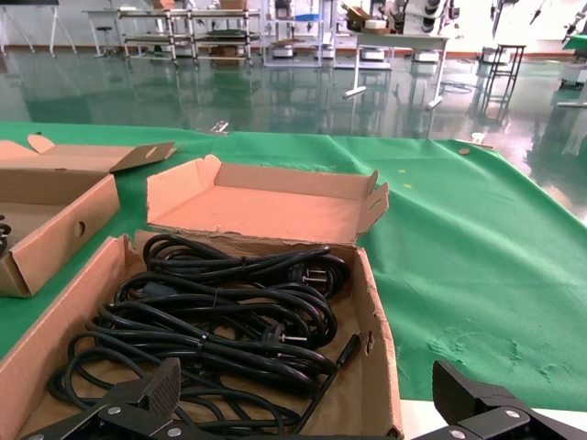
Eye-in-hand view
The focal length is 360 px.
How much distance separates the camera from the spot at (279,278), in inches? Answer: approximately 12.6 in
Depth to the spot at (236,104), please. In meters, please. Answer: approximately 3.171 m
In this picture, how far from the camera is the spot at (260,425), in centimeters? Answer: approximately 21.9 cm
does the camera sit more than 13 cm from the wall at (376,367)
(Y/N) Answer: Y
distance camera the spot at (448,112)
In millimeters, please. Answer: approximately 2947 mm
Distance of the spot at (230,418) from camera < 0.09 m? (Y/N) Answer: N
